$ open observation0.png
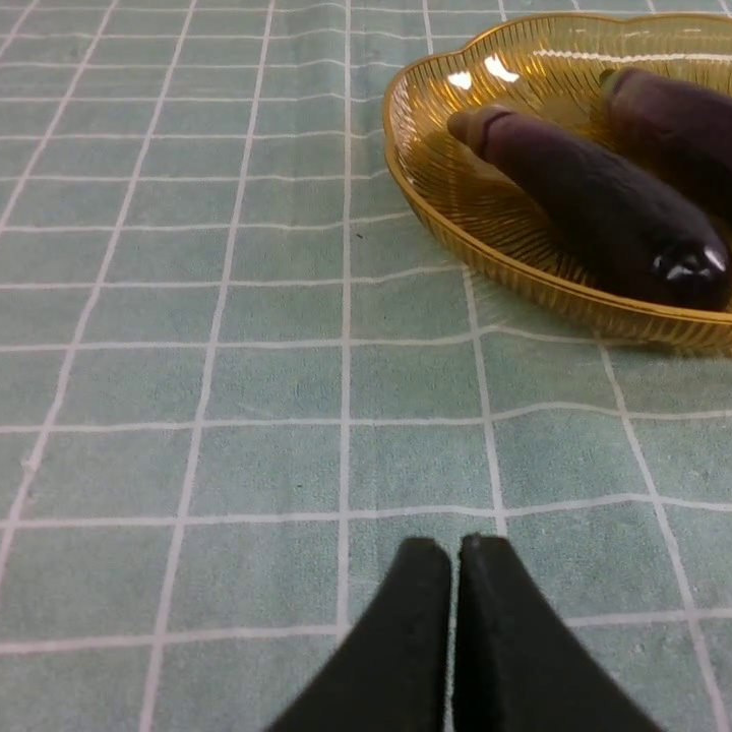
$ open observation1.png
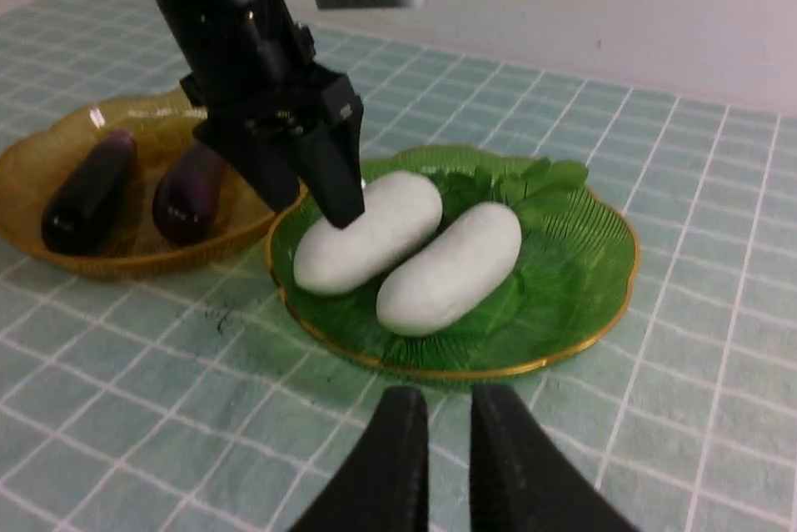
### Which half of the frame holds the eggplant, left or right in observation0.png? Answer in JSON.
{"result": "right"}

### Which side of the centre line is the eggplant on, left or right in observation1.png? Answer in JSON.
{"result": "left"}

